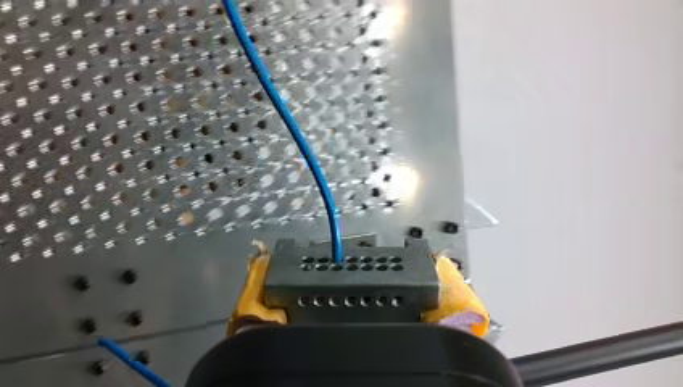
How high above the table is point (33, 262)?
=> Its height is 0.9 inches.
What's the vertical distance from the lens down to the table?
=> It's 14.6 inches up.
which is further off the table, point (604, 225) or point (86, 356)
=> Point (86, 356) is higher.
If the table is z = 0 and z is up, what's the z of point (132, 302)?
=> Its height is 0.9 inches.
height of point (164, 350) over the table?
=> Its height is 1.0 inches.
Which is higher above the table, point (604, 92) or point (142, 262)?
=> Point (142, 262) is higher.
